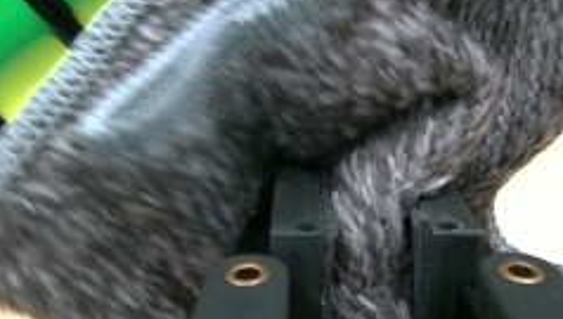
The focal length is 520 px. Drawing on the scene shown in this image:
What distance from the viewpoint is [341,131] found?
0.09 metres

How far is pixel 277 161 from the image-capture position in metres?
0.09

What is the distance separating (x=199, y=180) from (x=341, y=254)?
25mm

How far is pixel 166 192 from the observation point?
8.1cm

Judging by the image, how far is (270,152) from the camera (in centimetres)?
8.8

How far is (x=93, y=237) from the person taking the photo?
81 mm

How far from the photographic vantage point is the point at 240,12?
0.249ft

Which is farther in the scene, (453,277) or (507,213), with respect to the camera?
(507,213)

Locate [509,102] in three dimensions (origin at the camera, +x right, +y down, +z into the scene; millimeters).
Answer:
(40, -10, 88)

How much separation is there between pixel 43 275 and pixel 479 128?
0.238 feet

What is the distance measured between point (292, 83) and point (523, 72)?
0.04 metres

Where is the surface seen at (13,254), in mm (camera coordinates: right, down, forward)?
(-39, 14, 77)

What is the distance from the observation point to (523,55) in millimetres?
86

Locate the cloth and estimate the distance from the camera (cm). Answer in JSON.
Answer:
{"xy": [341, 93], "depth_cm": 8.0}

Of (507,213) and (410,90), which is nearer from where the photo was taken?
(410,90)

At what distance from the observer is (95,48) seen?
0.256 ft
